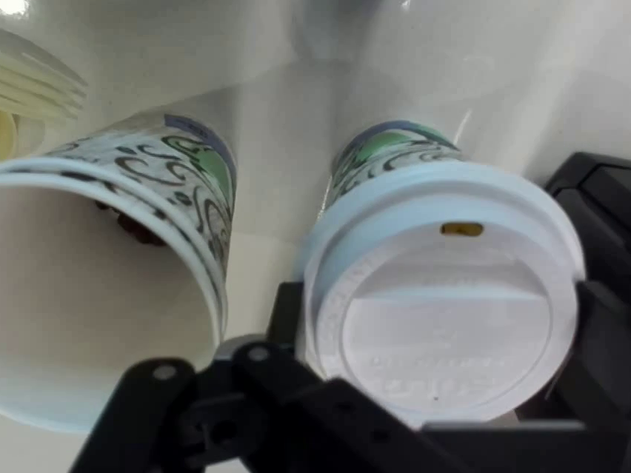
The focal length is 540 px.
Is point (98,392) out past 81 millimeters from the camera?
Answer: yes
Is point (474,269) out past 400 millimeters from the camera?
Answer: no
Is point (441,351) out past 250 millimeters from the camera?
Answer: no
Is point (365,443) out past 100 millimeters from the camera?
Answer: no
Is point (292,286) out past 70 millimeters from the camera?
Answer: yes
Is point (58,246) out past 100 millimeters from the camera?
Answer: yes
